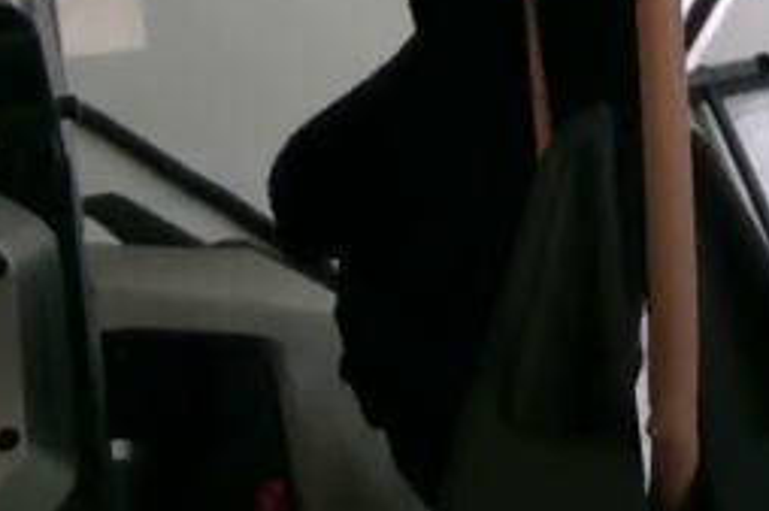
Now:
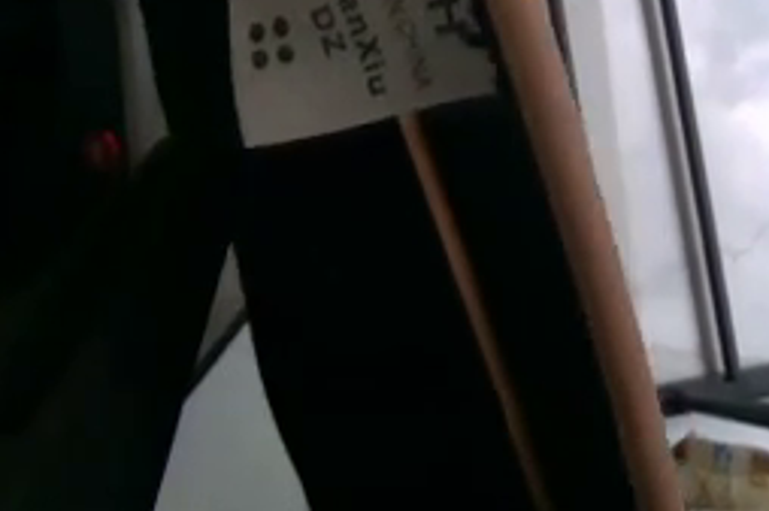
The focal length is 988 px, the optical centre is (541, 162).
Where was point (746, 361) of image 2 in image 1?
out of view
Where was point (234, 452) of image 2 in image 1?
out of view
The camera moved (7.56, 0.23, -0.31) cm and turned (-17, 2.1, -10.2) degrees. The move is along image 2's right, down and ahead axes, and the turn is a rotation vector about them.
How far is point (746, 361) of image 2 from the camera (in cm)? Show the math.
Match in image 1: out of view, so can't triangulate
Estimated depth: about 81.7 cm
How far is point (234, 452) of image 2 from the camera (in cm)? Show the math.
Match in image 1: out of view, so can't triangulate
Estimated depth: about 70.6 cm
